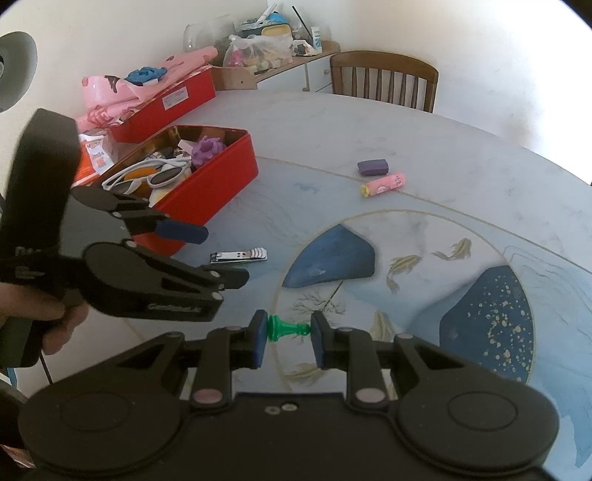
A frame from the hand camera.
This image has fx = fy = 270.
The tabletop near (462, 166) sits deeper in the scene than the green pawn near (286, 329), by 200 millimetres.
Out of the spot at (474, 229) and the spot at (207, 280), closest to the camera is the spot at (207, 280).
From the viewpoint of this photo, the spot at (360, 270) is 245 millimetres away.
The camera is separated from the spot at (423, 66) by 767 millimetres.
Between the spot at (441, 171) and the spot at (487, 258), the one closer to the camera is the spot at (487, 258).
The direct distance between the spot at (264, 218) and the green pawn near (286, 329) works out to 189 millimetres.
